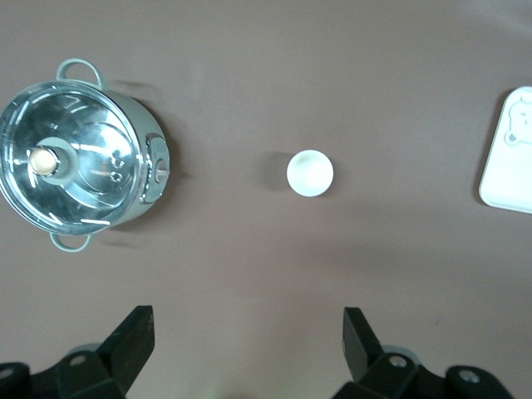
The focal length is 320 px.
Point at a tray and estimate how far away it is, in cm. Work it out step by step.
Pixel: (509, 150)
Edges: (504, 99), (504, 209)
Size in the image = 209 - 99 = 110 px
Actual size ~ 20.4 cm
Distance = focal length * actual size / size in the image = 320 * 20.4 / 110 = 59.3 cm
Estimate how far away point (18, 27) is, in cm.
60.3
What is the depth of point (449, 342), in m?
0.663
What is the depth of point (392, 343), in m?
0.668
